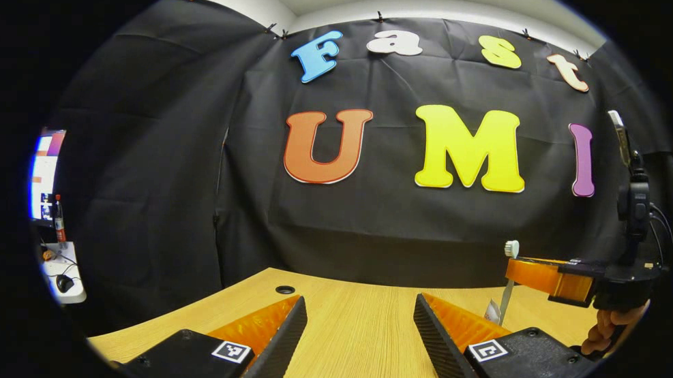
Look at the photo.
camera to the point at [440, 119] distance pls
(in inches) 22.8 inches.
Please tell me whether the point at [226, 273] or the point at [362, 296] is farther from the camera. The point at [226, 273].
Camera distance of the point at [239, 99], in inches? 27.6 inches.
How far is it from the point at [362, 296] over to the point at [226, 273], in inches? 19.5 inches.
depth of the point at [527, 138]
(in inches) 19.4 inches.
